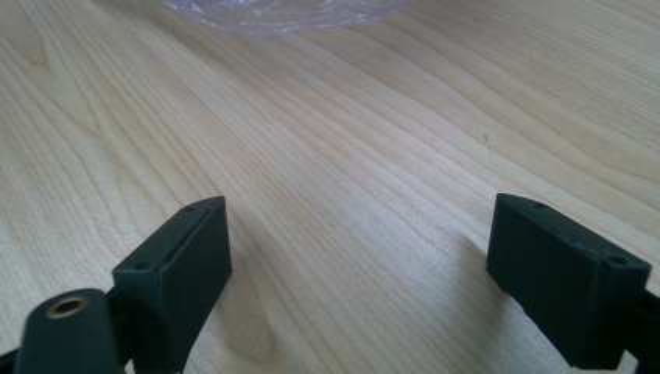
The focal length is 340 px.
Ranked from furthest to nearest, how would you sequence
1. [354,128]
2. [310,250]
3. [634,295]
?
[354,128], [310,250], [634,295]

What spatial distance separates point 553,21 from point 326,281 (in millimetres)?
164

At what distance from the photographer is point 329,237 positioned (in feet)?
0.339

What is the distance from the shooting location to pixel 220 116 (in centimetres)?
12.9

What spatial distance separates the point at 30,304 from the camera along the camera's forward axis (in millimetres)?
95

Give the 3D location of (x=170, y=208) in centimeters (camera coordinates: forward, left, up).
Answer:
(11.0, 5.2, -0.7)

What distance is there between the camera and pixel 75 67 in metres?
0.144

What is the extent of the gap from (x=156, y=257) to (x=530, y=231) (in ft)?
0.245

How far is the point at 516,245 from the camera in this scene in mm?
76

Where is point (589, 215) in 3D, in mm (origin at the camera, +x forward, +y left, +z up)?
(106, -82, -9)

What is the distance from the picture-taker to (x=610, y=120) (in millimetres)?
127

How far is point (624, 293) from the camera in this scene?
0.186 feet

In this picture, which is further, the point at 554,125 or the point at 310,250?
the point at 554,125

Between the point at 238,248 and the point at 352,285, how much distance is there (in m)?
0.036

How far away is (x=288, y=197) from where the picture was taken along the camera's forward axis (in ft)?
0.363

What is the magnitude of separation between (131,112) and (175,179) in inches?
1.53

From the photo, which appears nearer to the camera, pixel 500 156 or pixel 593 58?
pixel 500 156

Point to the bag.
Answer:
(282, 14)
